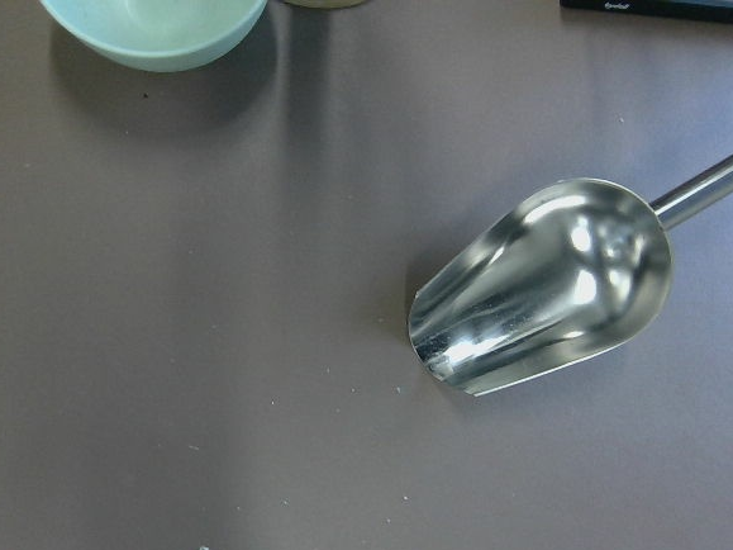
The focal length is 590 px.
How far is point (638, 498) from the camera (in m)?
0.358
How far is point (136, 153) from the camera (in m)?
0.354
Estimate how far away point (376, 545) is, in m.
0.343
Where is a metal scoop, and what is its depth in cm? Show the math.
Position in the image: (567, 275)
Edges: (548, 188), (613, 346)
Size in the image = sqrt((613 - 548)**2 + (346 - 188)**2) = 171 px
Real size ~ 9.7 cm
Distance = focal length * real size / size in the image = 590 * 9.7 / 171 = 33.5 cm
